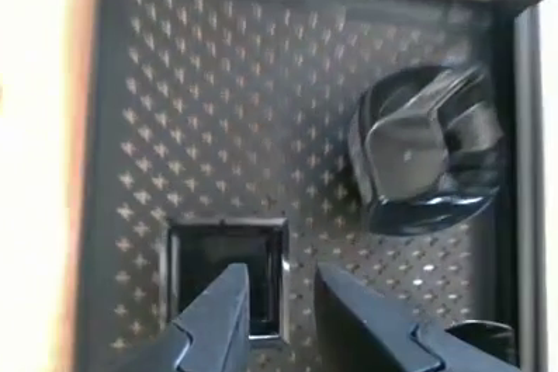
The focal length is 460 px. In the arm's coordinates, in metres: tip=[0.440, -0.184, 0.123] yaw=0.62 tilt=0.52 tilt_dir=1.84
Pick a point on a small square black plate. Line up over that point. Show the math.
Small square black plate: pixel (208, 243)
Where the gripper would land: (220, 278)
Gap right in the picture ≈ -0.007 m
Gap up in the picture ≈ 0.017 m
Picture right, in the arm's axes = (cos(yaw), sin(yaw)) = (cos(0.62), sin(0.62)) = (0.814, 0.581)
Picture up, in the arm's axes = (-sin(yaw), cos(yaw)) = (-0.581, 0.814)
Move = gap right × picture right + gap up × picture up = -0.007 × (0.814, 0.581) + 0.017 × (-0.581, 0.814) = (-0.016, 0.010) m
Goal = tip + move = (0.440, -0.184) + (-0.016, 0.010) = (0.424, -0.174) m
Distance to move = √((-0.016)² + 0.010²) = 0.019 m
Lined up already (within 0.02 m)? 0.019 < 0.02, so yes
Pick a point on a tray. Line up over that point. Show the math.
Tray: pixel (245, 49)
Where the gripper would land: (220, 278)
Gap right in the picture ≈ 0.011 m
Gap up in the picture ≈ 0.121 m
Picture right, in the arm's axes = (cos(yaw), sin(yaw)) = (cos(0.62), sin(0.62)) = (0.814, 0.581)
Picture up, in the arm's axes = (-sin(yaw), cos(yaw)) = (-0.581, 0.814)
Move = gap right × picture right + gap up × picture up = 0.011 × (0.814, 0.581) + 0.121 × (-0.581, 0.814) = (-0.061, 0.105) m
Goal = tip + move = (0.440, -0.184) + (-0.061, 0.105) = (0.379, -0.079) m
Distance to move = √((-0.061)² + 0.105²) = 0.121 m
Lined up already (within 0.02 m)? 0.121 ≥ 0.02, so no
